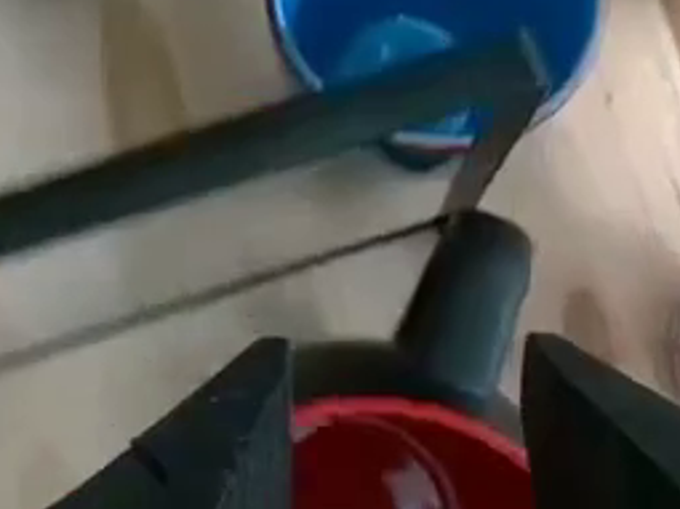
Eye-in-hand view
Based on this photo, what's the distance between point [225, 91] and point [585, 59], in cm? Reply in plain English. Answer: The Euclidean distance from point [225, 91] to point [585, 59] measures 14.6 cm.
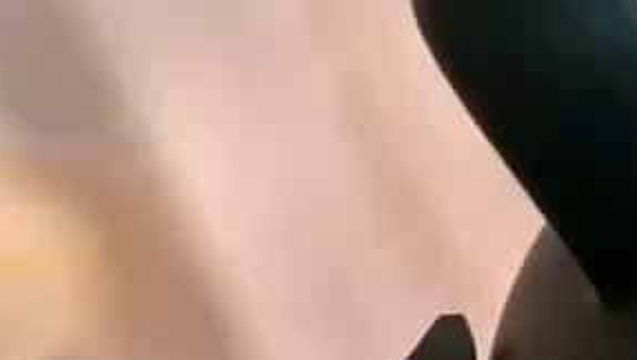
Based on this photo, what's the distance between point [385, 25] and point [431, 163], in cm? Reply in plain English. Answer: The Euclidean distance from point [385, 25] to point [431, 163] measures 5.1 cm.
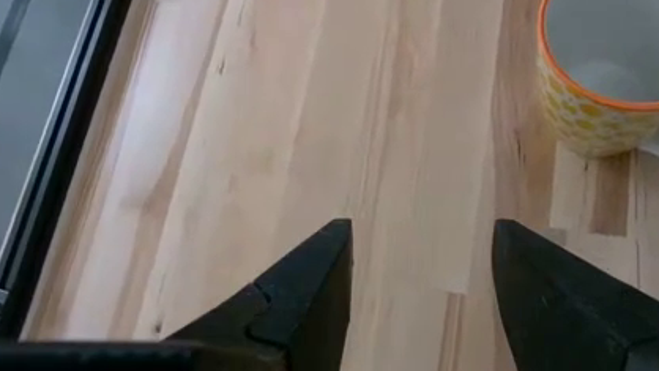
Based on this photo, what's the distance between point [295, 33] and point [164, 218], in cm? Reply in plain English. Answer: The Euclidean distance from point [295, 33] to point [164, 218] measures 17.0 cm.
